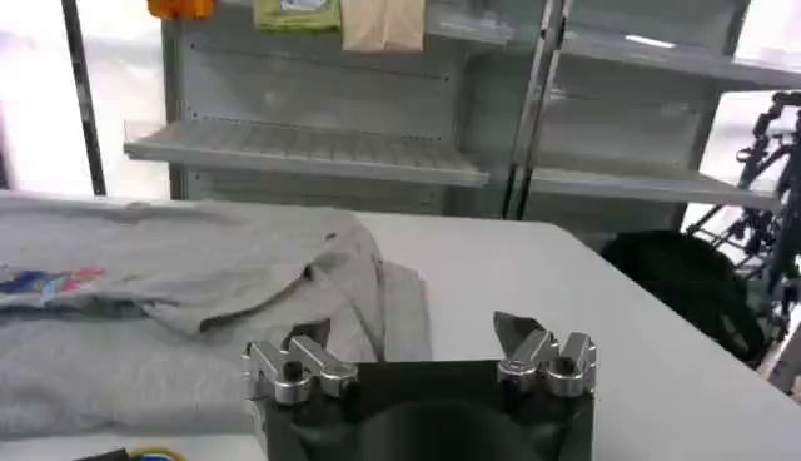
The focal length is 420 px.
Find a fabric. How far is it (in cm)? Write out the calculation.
Position in the image: (382, 23)
Opposite edges: (342, 25), (423, 25)
Span in pixels = 423 - 342 = 81 px
Actual span ≈ 18.8 cm
Depth = focal length × actual span / span in pixels = 420 × 18.8 / 81 = 97.5 cm
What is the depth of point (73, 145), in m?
1.497
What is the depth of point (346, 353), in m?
0.284
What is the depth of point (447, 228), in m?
0.537
